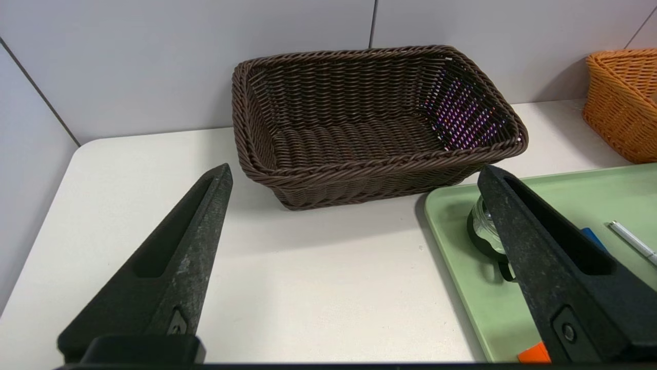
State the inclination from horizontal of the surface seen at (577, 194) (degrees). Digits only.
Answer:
0
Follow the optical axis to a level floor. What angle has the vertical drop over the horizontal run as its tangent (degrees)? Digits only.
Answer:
51
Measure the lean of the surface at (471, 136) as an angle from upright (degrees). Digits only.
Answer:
14
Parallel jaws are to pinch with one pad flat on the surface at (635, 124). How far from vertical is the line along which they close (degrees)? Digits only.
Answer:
68
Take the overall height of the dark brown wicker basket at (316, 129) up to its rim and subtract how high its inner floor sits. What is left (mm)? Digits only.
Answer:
96
